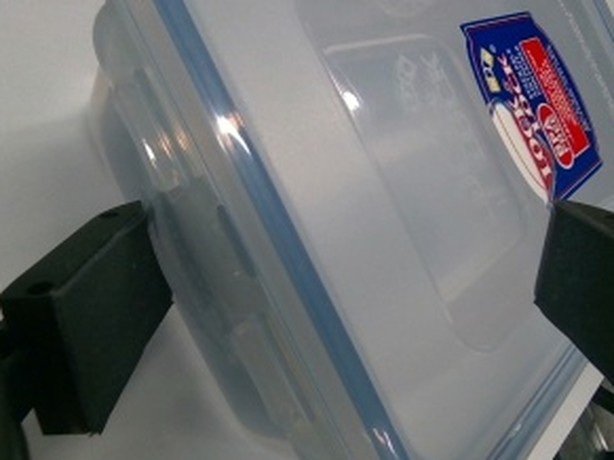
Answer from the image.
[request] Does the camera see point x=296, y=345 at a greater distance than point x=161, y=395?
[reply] no
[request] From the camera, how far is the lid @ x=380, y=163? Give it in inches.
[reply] roughly 3.3 inches
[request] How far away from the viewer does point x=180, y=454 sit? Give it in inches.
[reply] roughly 4.6 inches
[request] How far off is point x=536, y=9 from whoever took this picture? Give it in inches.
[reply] roughly 5.5 inches
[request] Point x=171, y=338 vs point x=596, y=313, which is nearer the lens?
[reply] point x=596, y=313
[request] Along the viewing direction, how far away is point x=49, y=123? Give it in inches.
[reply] roughly 4.8 inches
